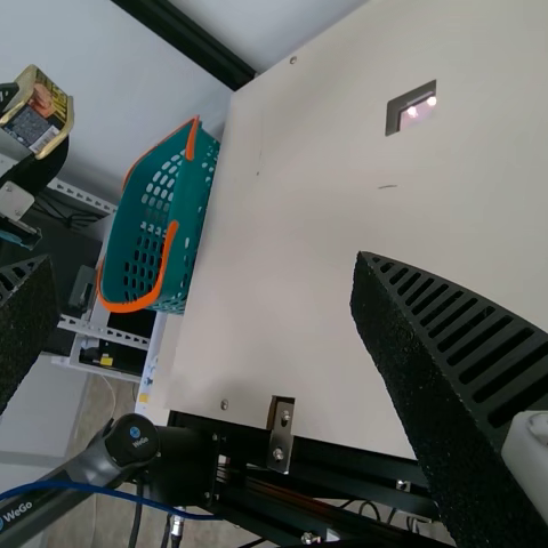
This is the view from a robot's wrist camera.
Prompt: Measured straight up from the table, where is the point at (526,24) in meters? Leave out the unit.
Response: 0.000

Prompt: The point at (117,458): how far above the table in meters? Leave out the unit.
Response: 0.143

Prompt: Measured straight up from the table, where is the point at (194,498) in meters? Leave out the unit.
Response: 0.017

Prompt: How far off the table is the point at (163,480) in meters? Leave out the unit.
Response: 0.072

